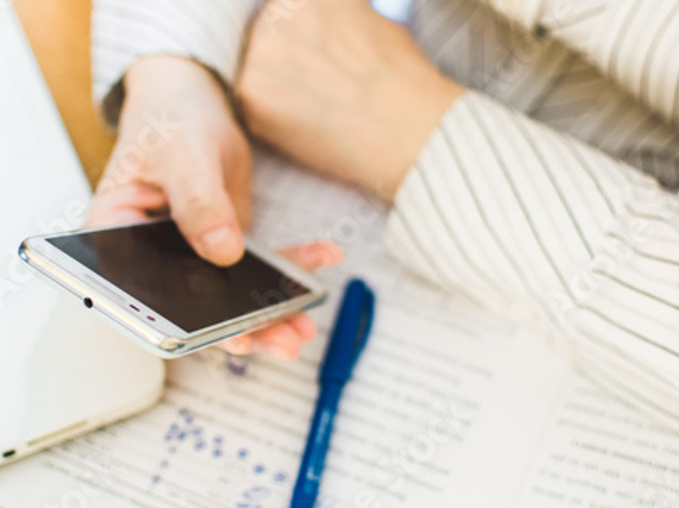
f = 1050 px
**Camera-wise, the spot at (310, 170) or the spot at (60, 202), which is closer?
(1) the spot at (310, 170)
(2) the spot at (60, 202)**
2

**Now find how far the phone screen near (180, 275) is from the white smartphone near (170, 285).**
0.5 inches

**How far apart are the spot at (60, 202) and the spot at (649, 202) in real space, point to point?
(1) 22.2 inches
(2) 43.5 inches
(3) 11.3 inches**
3

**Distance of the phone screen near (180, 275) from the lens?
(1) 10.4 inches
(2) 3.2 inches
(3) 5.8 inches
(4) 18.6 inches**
4

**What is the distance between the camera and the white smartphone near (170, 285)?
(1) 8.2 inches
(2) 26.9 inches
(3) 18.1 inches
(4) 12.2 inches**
3

